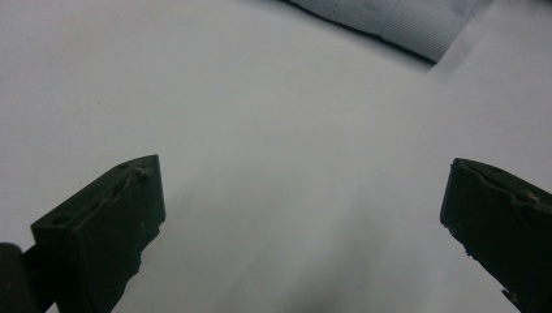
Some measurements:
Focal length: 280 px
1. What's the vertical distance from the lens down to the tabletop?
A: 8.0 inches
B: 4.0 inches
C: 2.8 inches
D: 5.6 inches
D
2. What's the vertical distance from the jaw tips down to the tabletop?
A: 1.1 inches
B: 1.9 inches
B
